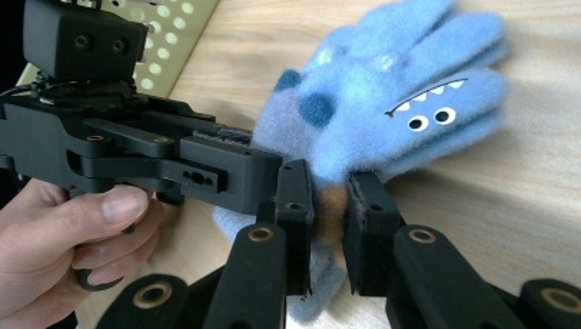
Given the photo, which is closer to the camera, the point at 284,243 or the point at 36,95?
the point at 284,243

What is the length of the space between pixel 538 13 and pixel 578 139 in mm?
49

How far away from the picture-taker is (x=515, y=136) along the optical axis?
101mm

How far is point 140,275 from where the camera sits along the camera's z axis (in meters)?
0.22

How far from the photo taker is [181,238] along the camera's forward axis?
0.20m

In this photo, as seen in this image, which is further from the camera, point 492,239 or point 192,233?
point 192,233

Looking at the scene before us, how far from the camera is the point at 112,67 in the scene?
166 millimetres

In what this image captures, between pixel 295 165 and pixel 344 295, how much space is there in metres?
0.06

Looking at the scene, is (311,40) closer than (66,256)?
No

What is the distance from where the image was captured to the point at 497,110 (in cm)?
8.2

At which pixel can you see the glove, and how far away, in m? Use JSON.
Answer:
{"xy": [388, 97], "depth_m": 0.092}

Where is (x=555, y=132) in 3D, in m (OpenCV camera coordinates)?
(0.081, -0.010, 0.094)

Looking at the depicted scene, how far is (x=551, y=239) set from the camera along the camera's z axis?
87 mm

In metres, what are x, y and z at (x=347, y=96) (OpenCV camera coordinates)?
(0.018, -0.021, 0.098)

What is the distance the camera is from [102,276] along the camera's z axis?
18.2 centimetres

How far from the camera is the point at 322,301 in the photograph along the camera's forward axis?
0.353 feet

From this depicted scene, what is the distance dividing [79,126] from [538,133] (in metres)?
0.17

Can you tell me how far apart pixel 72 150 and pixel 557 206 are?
0.557 ft
